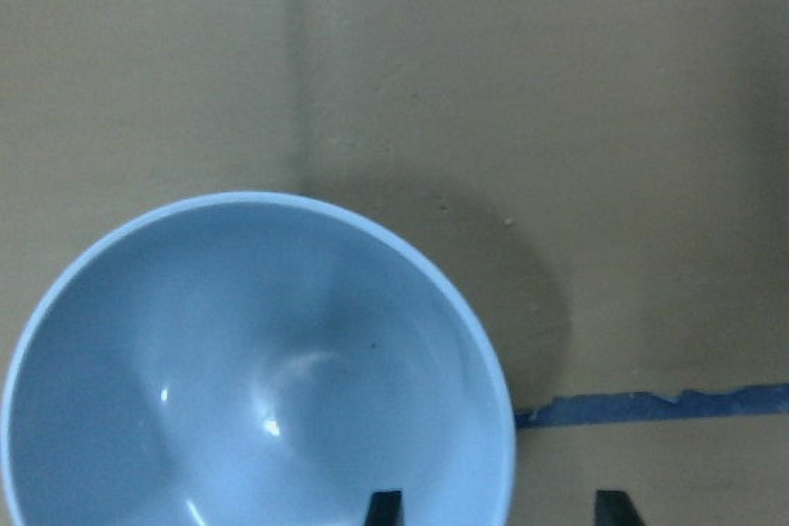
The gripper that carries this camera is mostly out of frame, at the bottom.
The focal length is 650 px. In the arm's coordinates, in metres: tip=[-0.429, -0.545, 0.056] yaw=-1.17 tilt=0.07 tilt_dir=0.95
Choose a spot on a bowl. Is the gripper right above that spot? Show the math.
Bowl: pixel (250, 361)
Spot straight below the gripper: (503, 500)
Gap right in the picture ≈ -0.081 m
Gap up in the picture ≈ 0.031 m
Picture right, in the arm's axes = (cos(yaw), sin(yaw)) = (cos(-1.17), sin(-1.17)) = (0.390, -0.921)
Picture up, in the arm's axes = (-sin(yaw), cos(yaw)) = (0.921, 0.390)
Move = gap right · picture right + gap up · picture up = -0.081 · (0.390, -0.921) + 0.031 · (0.921, 0.390) = (-0.003, 0.087) m
New position = tip + move = (-0.429, -0.545) + (-0.003, 0.087) = (-0.432, -0.458) m
Length of the move = √((-0.003)² + 0.087²) = 0.087 m
Lined up (within 0.02 m)? 0.087 ≥ 0.02, so no
